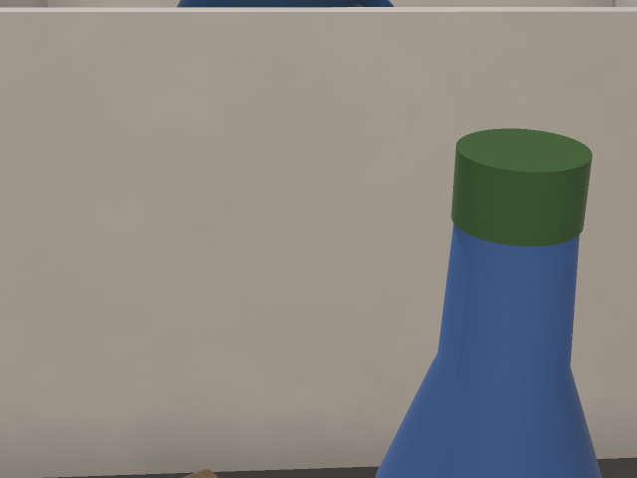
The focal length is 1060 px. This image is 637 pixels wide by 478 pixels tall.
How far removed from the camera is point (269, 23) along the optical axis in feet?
1.398

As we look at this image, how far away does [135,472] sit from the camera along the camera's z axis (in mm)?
507

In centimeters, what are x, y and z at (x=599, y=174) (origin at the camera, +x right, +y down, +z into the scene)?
(12.3, -2.8, 46.3)

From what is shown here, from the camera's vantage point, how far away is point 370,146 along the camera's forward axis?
45.0 cm

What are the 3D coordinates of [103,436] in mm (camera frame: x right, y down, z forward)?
(-101, 92, 497)

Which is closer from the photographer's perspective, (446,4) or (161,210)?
(161,210)

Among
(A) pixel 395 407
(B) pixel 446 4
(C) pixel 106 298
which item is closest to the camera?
(C) pixel 106 298

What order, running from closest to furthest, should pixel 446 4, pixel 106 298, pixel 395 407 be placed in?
pixel 106 298 → pixel 395 407 → pixel 446 4

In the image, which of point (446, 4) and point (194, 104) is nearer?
point (194, 104)

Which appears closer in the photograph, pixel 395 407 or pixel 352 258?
pixel 352 258

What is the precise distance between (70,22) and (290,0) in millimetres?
140

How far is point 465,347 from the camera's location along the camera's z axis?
0.245m

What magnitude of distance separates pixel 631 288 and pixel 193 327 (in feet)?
0.658

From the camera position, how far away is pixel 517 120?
1.478 ft

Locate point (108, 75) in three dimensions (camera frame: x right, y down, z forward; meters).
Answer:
(-0.085, -0.066, 0.429)

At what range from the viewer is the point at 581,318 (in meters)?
0.492

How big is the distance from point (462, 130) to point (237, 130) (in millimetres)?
95

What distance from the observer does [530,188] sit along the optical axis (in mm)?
225

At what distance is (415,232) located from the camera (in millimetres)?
468

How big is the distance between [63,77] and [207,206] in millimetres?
80

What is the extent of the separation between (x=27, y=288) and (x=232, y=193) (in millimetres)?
100

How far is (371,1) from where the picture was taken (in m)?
0.539

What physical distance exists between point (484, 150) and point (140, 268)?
0.846 ft
